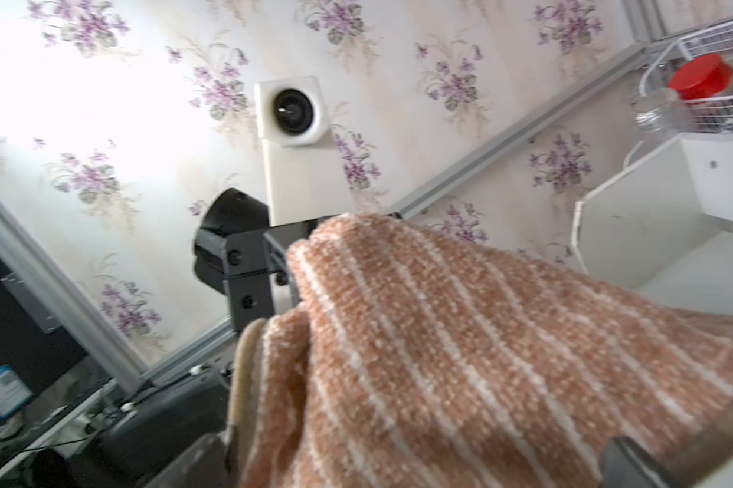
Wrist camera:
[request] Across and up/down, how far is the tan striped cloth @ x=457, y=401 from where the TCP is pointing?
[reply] 1.2 centimetres right, 0.9 centimetres up
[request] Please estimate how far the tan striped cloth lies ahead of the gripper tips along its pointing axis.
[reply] 0.8 centimetres
